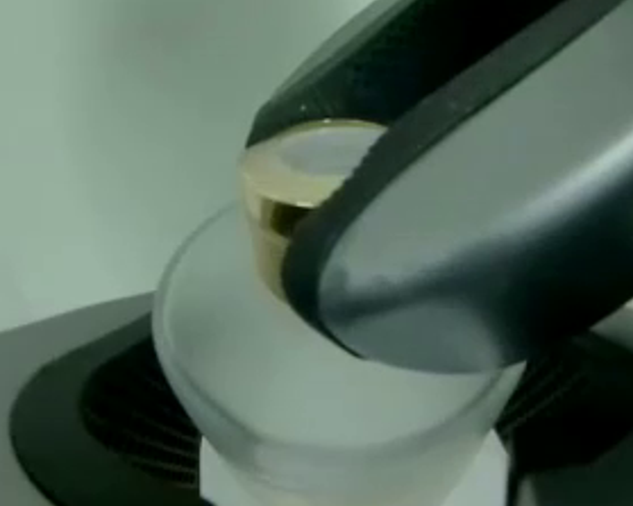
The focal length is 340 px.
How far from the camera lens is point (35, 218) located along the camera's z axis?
292 mm

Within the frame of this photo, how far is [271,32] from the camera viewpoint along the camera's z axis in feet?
0.92

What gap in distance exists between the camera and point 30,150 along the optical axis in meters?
0.26

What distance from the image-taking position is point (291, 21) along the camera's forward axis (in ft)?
0.93

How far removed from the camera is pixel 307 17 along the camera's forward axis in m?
0.29
